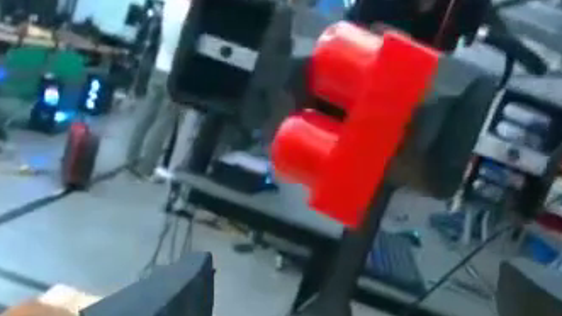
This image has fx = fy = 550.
Q: How much more must the gripper move forward for its fingers to be level with the red block at pixel 357,114, in centimeters?
A: 7.8
Q: I'd like to know the vertical offset, gripper frame, from my fingers' line to the red block at pixel 357,114. I need it in centimeters.
A: up 1.9
